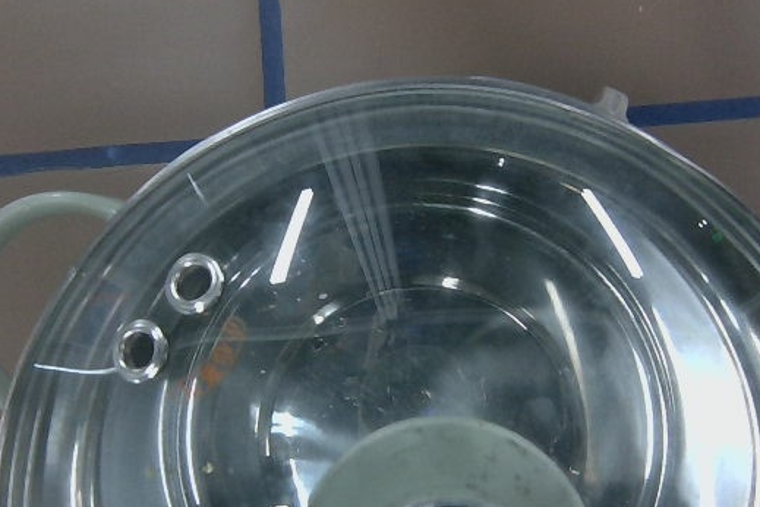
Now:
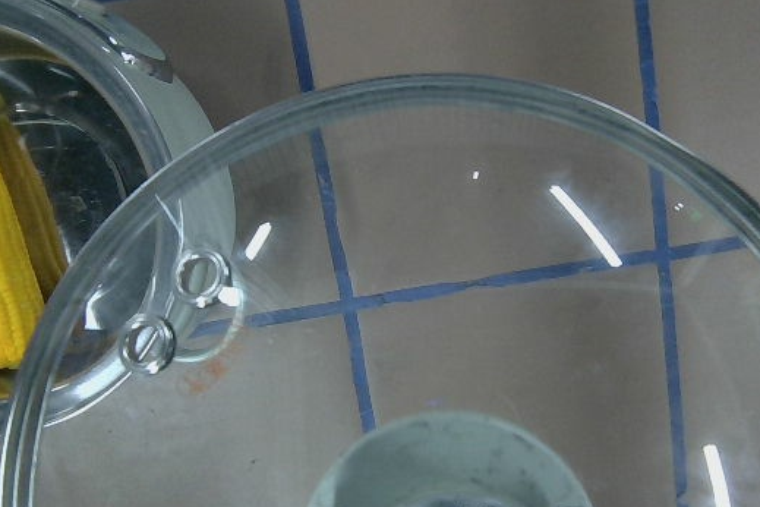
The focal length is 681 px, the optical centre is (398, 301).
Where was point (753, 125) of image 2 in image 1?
out of view
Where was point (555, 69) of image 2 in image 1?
out of view
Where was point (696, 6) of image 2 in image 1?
out of view
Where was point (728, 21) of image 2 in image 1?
out of view
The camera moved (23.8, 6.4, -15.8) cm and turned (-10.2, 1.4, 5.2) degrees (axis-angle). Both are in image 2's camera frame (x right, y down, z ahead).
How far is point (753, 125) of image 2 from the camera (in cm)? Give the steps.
Match in image 1: out of view, so can't triangulate
Estimated depth ≈ 48.6 cm
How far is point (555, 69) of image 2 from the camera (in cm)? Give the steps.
Match in image 1: out of view, so can't triangulate
Estimated depth ≈ 47.5 cm
